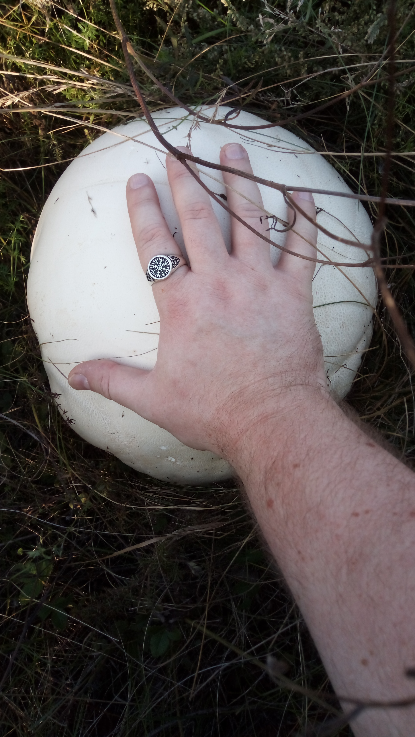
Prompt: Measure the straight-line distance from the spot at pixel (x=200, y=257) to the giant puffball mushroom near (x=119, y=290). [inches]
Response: Around 2.2 inches.

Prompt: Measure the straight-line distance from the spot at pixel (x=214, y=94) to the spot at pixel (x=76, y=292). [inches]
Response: Around 6.9 inches.

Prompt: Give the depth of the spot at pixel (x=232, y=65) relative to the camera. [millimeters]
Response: The spot at pixel (x=232, y=65) sits about 494 millimeters away.

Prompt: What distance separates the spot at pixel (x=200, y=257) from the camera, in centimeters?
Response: Around 38.4 centimeters.

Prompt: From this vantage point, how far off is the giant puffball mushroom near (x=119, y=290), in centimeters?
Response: 40.4 centimeters, roughly.

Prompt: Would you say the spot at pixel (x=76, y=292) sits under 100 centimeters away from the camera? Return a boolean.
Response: true

